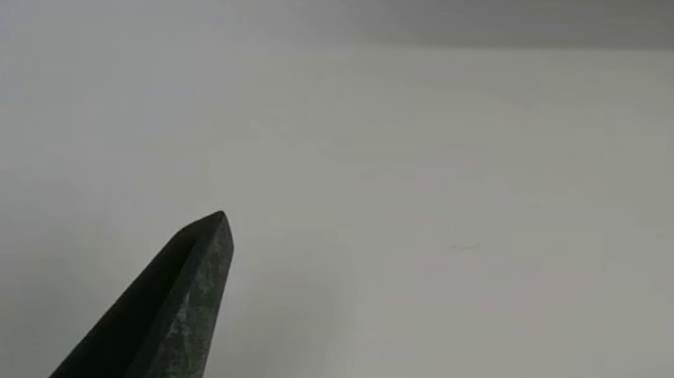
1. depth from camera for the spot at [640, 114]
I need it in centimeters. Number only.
35
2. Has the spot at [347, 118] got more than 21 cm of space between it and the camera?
Yes.
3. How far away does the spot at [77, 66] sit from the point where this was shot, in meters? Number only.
0.39
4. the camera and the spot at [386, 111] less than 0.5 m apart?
Yes.
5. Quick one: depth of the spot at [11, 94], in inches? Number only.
15
